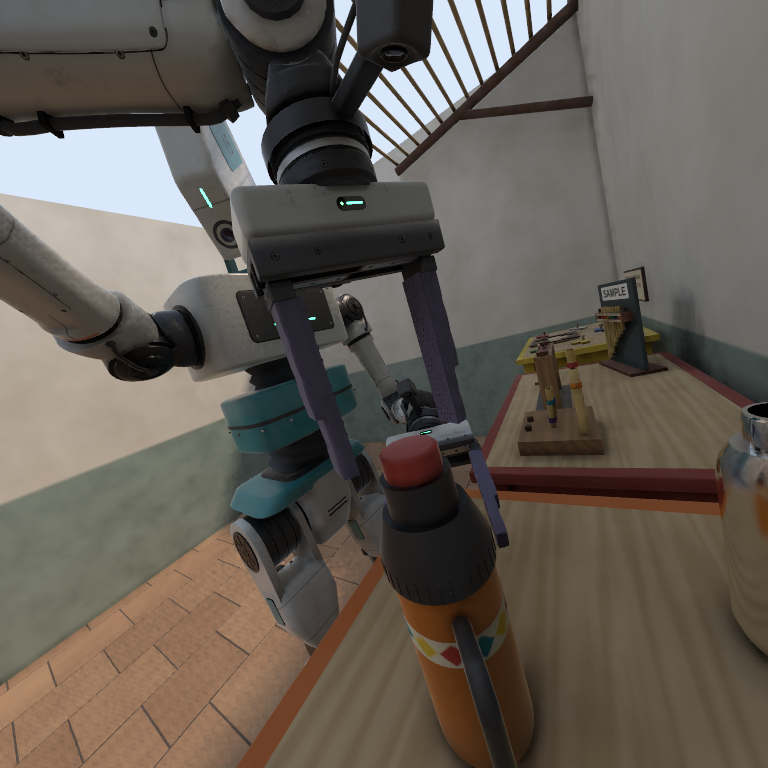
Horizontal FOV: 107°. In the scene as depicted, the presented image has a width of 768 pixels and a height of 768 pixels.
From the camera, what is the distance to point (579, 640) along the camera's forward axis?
0.904 feet

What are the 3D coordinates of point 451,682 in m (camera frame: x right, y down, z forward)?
(0.049, 0.216, 0.203)

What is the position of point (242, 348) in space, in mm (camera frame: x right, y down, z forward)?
(-248, -62, 493)

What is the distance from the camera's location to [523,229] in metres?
2.035

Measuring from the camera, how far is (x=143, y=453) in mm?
2032

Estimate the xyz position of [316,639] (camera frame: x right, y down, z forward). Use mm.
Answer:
(-143, 540, 594)

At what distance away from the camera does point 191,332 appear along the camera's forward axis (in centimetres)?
47.3

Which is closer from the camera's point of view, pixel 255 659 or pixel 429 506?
pixel 429 506

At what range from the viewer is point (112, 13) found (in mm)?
145

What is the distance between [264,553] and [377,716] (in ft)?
1.300

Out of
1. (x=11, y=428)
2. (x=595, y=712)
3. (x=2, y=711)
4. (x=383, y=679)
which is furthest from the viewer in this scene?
(x=11, y=428)

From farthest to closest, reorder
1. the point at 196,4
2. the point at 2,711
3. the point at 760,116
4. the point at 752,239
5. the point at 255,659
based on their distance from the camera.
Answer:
the point at 2,711, the point at 255,659, the point at 752,239, the point at 760,116, the point at 196,4

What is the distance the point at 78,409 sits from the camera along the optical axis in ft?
5.918

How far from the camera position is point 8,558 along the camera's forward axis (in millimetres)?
1509

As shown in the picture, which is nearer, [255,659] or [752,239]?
[752,239]

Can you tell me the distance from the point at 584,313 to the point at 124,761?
3099 mm

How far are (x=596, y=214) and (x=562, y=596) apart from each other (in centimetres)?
232.4

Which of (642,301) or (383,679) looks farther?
(642,301)

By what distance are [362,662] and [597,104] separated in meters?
2.509

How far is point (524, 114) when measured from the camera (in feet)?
6.098

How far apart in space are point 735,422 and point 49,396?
297.6cm

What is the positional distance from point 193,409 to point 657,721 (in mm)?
2780

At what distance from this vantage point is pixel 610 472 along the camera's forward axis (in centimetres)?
52.5
